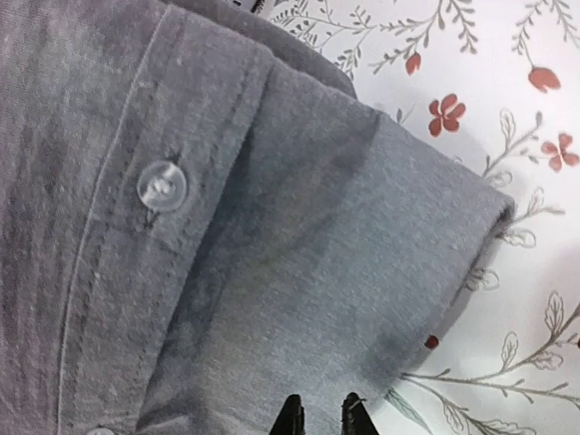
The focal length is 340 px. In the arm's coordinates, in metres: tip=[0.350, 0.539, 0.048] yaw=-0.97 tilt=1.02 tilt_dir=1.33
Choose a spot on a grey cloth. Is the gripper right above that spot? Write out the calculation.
Grey cloth: at (159, 331)
Spot straight below the gripper: (370, 393)
Gap right in the picture: about -0.002 m
Gap up in the picture: about 0.024 m
Picture right, in the arm's axes = (cos(yaw), sin(yaw)) = (cos(-0.97), sin(-0.97)) = (0.565, -0.825)
Picture up, in the arm's axes = (-sin(yaw), cos(yaw)) = (0.825, 0.565)
Move = gap right * picture right + gap up * picture up = -0.002 * (0.565, -0.825) + 0.024 * (0.825, 0.565) = (0.019, 0.015) m
Target = tip + move = (0.350, 0.539) + (0.019, 0.015) = (0.369, 0.554) m
Distance to move = sqrt(0.019^2 + 0.015^2) = 0.024 m
Lined up (within 0.02 m)? 0.024 >= 0.02, so no
